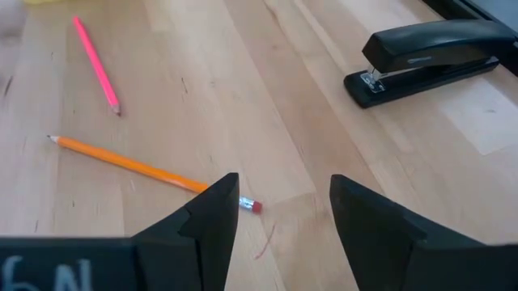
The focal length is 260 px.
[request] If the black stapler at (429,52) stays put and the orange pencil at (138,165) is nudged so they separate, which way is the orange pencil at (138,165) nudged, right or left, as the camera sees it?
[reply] left
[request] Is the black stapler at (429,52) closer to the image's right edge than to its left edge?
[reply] yes
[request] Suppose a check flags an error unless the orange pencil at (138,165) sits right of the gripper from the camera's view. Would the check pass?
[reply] no
